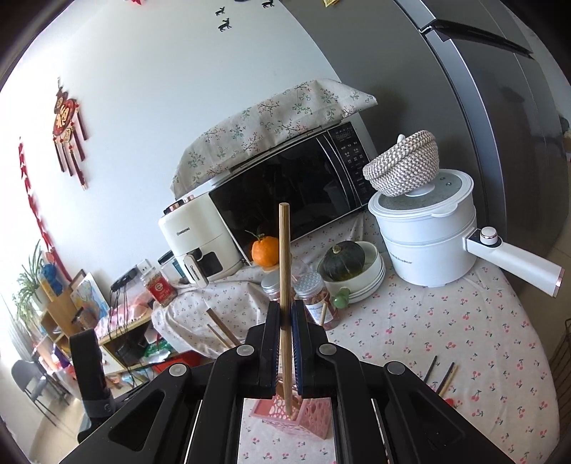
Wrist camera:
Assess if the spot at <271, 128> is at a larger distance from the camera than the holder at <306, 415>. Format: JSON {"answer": true}
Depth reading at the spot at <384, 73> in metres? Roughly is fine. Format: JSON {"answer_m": 0.44}
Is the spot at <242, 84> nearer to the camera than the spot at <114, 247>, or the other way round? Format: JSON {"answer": "spot at <242, 84>"}
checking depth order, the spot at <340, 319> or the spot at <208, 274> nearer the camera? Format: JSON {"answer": "spot at <340, 319>"}
